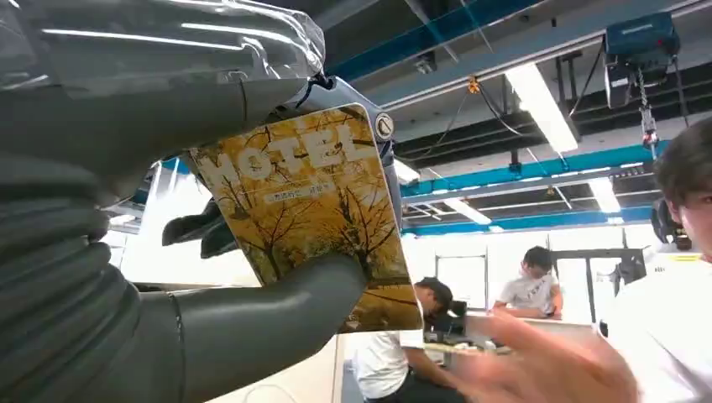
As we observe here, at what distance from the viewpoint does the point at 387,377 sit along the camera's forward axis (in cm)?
175.7

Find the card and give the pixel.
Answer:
(306, 215)
